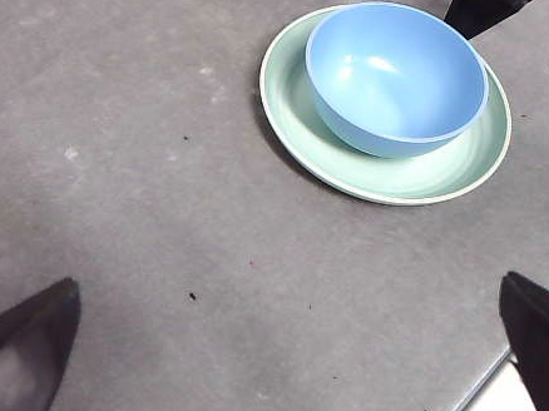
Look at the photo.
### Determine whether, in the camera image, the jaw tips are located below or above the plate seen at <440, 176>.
In the camera image, the jaw tips are below the plate seen at <440, 176>.

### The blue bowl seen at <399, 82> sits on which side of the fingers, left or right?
Going by the photo, right.

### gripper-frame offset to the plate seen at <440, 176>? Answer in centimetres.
The hand-frame displacement from the fingertips to the plate seen at <440, 176> is 11.1cm to the right, 9.5cm down and 29.4cm forward.

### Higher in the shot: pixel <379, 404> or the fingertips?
The fingertips are higher in the shot.

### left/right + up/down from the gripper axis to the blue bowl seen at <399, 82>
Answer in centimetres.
Move the gripper 8.8cm to the right and 3.8cm down.

